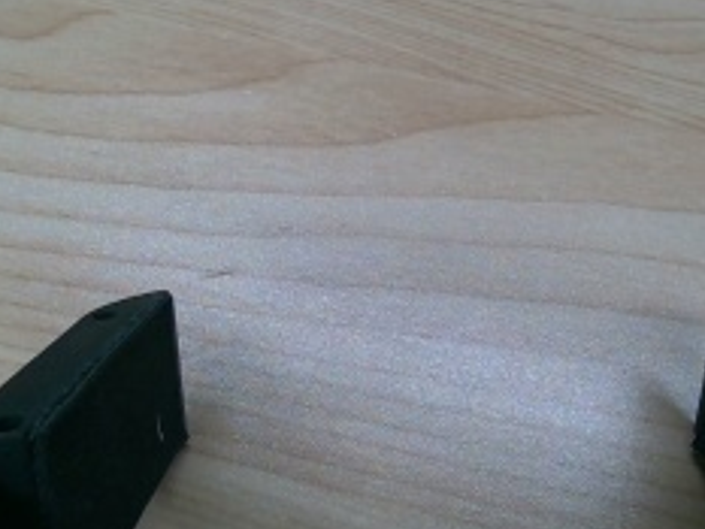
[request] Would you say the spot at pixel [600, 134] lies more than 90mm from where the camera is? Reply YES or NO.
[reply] YES
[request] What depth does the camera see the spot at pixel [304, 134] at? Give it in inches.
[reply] The camera is 5.1in from the spot at pixel [304, 134].
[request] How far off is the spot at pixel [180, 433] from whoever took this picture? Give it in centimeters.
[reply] Roughly 10.1cm from the viewpoint.
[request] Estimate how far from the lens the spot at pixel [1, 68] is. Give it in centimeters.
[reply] Roughly 14.2cm from the viewpoint.
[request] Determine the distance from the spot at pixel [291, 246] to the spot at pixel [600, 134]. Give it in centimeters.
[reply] That's roughly 6.4cm.
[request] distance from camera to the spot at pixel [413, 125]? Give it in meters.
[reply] Approximately 0.130m.
